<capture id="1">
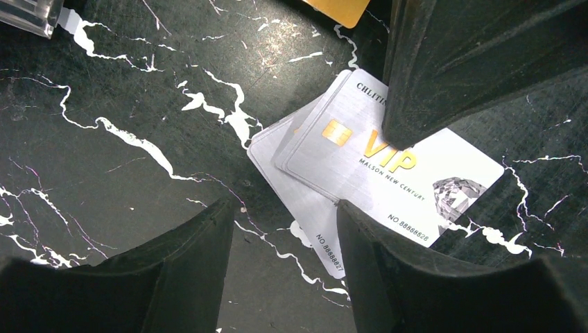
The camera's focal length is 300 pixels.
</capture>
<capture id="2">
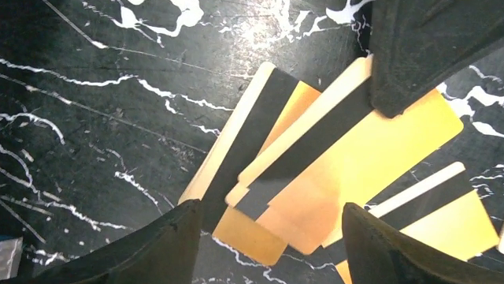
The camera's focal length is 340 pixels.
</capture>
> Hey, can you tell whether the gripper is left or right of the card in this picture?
left
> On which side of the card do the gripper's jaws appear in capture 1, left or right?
left
